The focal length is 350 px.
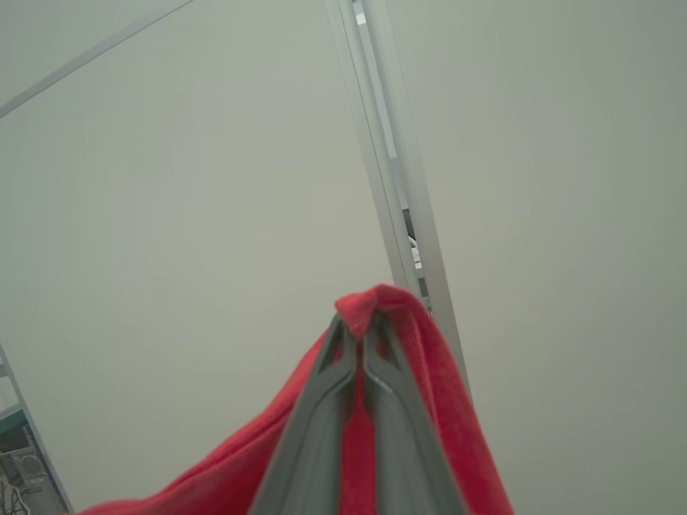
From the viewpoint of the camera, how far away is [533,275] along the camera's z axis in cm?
47.8

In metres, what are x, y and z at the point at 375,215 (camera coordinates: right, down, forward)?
(0.048, -0.062, 0.534)

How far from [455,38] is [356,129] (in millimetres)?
165

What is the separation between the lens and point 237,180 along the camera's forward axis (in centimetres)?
59.5

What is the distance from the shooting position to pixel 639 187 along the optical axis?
1.360ft

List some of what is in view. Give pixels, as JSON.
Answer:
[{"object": "computer", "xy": [31, 469]}, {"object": "garment", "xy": [375, 299]}]

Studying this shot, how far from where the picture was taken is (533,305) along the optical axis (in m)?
0.482

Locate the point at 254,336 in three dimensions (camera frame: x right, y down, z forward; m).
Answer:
(-0.163, 0.145, 0.643)

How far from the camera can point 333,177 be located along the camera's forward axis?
0.542m

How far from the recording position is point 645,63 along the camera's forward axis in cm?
38.8

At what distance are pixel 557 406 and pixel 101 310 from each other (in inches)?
34.55

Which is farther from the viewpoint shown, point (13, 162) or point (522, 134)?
point (13, 162)

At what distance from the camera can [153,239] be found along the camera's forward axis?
0.675 m

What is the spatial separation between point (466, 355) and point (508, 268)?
149 mm

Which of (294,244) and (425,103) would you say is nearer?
(425,103)

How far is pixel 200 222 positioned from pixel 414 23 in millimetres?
448

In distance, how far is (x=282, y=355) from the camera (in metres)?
0.629
